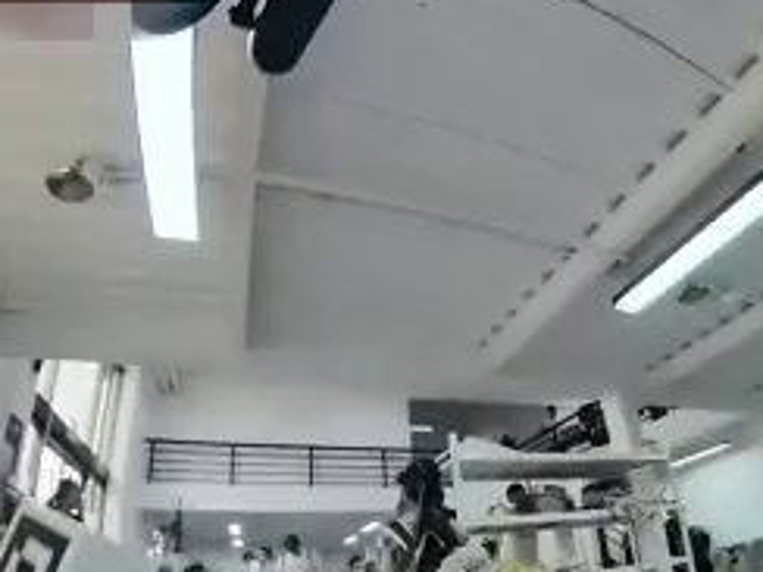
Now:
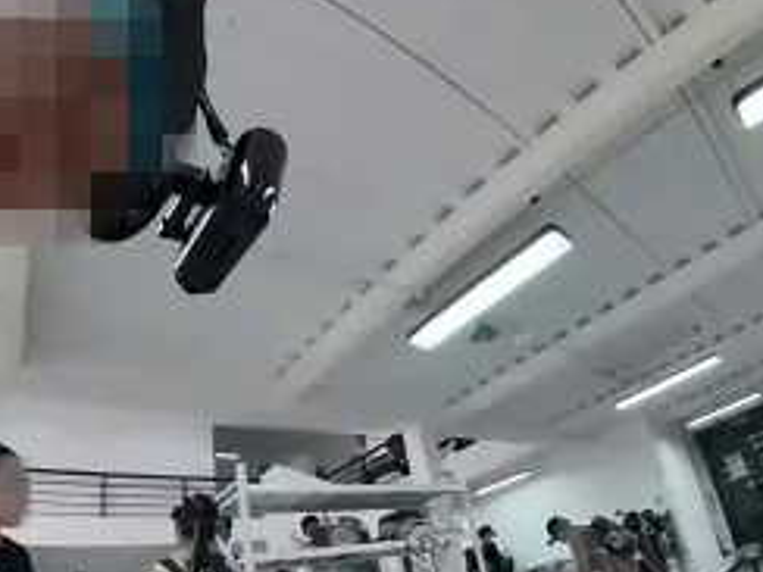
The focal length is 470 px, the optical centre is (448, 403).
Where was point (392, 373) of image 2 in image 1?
[594, 340]
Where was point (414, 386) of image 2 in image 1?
[615, 352]
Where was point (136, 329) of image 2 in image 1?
[348, 309]
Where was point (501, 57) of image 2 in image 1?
[693, 4]
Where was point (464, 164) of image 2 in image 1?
[665, 116]
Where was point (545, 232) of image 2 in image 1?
[756, 182]
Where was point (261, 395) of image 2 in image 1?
[461, 368]
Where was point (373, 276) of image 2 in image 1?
[576, 241]
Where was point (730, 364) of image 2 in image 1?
out of view
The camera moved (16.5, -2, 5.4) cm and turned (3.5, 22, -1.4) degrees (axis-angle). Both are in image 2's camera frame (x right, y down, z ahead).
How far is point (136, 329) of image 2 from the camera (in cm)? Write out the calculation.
In image 1: (348, 309)
Lens distortion: too large to triangulate
Estimated depth ≈ 281.6 cm
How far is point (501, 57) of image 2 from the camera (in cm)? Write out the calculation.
In image 1: (693, 4)
Lens distortion: too large to triangulate
Estimated depth ≈ 172.5 cm
